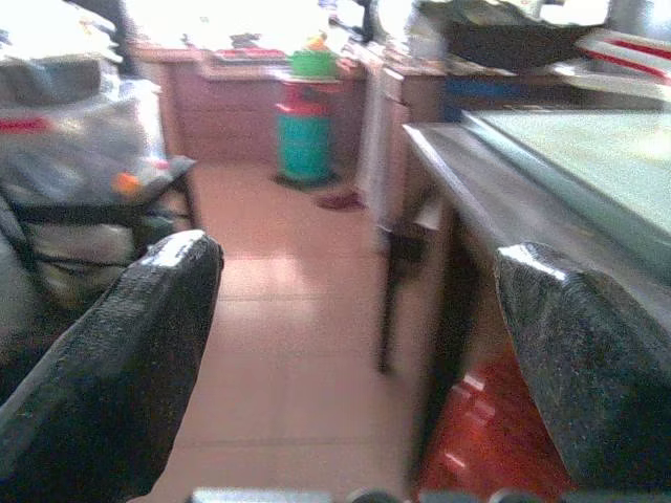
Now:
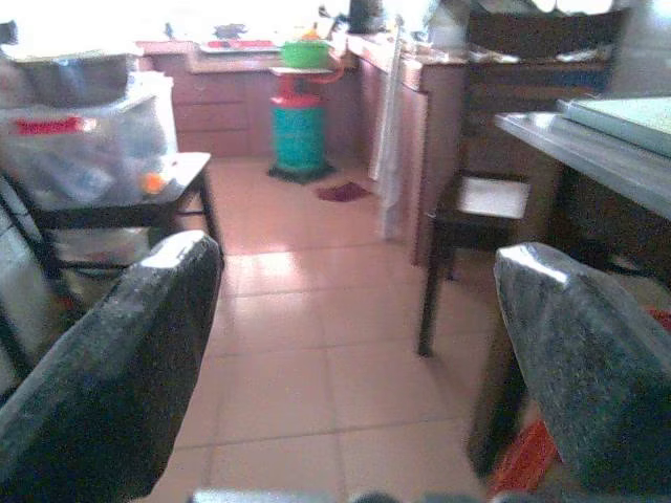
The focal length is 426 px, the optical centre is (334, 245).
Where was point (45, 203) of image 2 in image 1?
[21, 199]
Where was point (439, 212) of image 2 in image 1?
[397, 226]
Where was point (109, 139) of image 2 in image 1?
[83, 140]
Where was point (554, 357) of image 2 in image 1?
on the gripper
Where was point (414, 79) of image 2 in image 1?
[396, 90]
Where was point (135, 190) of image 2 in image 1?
[109, 190]
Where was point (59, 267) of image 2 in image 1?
[39, 262]
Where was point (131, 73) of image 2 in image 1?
[107, 77]
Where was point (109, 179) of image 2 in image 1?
[82, 178]
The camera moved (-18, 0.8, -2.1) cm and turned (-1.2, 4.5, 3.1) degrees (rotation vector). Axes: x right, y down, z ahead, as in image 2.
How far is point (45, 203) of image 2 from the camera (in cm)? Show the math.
Same point in image 1: (21, 199)
Lens distortion: small
Corrected for the turn = (21, 199) rotated by (1.2, -4.5, -3.1) degrees = (-37, 206)
Parallax in x = -37 − 45 = -82 px
Pixels from centre = -37 − 334 = -371 px
Depth = (focal length × move right − pixels from centre × move ahead) ÷ parallax = (426 × (-18) − (-371) × (-2.1)) ÷ (-82) = (-7668 − 779.1) ÷ (-82) = -8447.1 ÷ (-82) = 103.0 cm
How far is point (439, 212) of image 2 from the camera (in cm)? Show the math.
Same point in image 1: (397, 226)
Lens distortion: small
Corrected for the turn = (397, 226) rotated by (1.2, -4.5, -3.1) degrees = (362, 215)
Parallax in x = 362 − 439 = -77 px
Pixels from centre = 362 − 334 = 28 px
Depth = (focal length × move right − pixels from centre × move ahead) ÷ parallax = (426 × (-18) − 28 × (-2.1)) ÷ (-77) = (-7668 − (-58.8)) ÷ (-77) = -7609.2 ÷ (-77) = 98.8 cm
